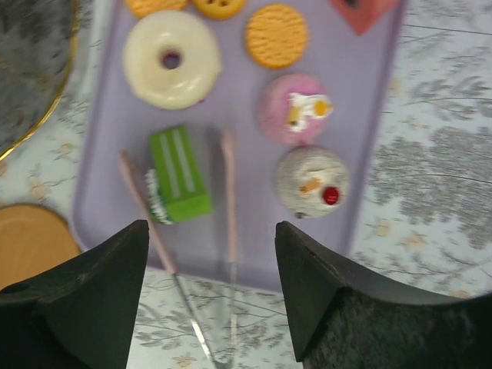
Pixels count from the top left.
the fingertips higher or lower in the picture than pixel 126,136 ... Lower
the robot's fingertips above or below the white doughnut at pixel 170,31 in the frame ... Below
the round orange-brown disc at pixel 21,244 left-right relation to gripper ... Left
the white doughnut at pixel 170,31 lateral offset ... Left 1.1 in
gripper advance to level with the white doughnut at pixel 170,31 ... 5.8 in
